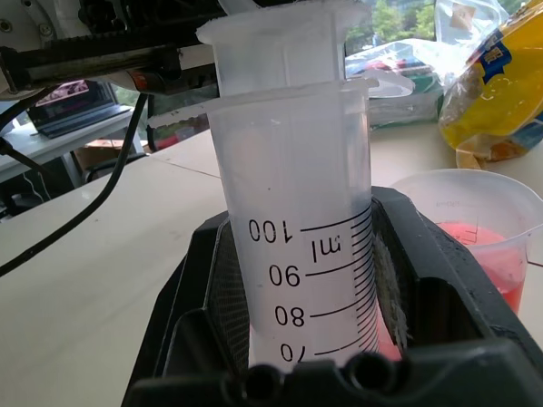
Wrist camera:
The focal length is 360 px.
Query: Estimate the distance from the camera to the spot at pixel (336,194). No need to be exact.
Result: 73 millimetres
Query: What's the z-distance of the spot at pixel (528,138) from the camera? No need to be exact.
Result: 335 millimetres
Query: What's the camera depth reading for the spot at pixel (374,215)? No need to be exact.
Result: 84 millimetres
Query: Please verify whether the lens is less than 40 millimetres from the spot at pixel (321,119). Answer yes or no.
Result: no
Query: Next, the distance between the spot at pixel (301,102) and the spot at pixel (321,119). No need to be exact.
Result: 5 millimetres
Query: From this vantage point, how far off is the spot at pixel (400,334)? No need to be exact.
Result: 68 millimetres
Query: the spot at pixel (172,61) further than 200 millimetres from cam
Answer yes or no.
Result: no
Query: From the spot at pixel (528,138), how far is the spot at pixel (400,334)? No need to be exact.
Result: 353 millimetres
